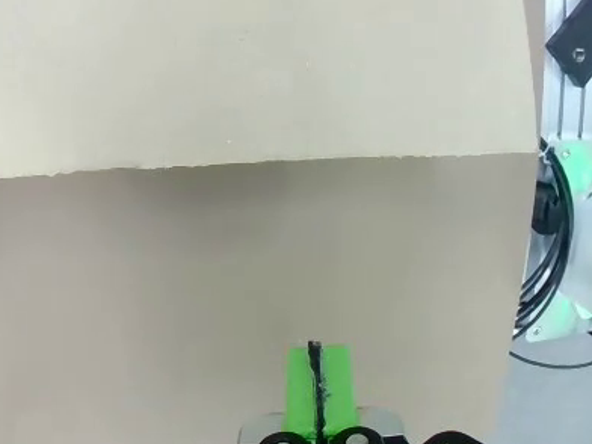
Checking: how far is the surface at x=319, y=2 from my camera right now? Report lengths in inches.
8 inches
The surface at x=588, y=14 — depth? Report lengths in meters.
0.48 meters
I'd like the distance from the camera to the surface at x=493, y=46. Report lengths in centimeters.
22 centimeters
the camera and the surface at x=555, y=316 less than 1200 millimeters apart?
yes
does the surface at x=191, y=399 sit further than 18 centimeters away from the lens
yes
